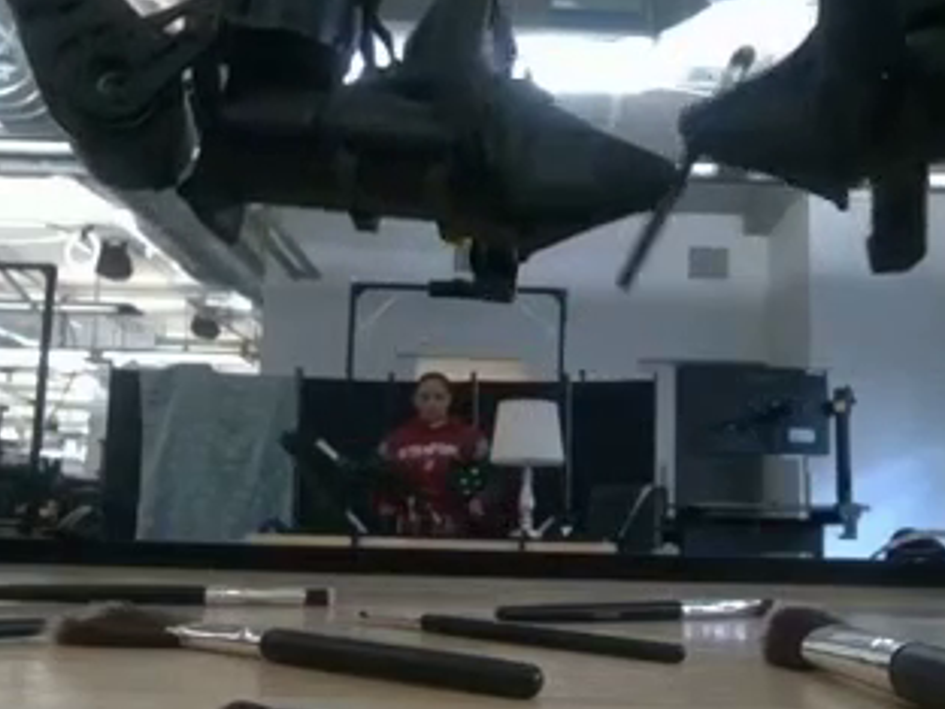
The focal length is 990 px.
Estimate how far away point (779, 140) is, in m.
0.418
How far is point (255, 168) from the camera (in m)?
0.440
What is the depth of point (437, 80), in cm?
35.6
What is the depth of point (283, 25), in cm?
43.9
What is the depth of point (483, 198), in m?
0.451
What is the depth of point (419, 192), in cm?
43.4
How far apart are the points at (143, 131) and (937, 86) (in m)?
0.327
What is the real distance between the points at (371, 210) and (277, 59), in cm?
8.3
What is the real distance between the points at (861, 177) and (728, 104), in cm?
6.9
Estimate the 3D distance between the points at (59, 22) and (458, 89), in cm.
18.8
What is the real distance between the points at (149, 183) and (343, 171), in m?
0.105
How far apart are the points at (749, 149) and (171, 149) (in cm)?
26.0
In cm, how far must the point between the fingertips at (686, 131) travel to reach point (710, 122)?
2.0
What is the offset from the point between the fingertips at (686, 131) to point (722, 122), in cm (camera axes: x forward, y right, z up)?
-2.3, 1.3, -0.3
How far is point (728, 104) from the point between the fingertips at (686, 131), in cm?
2.7
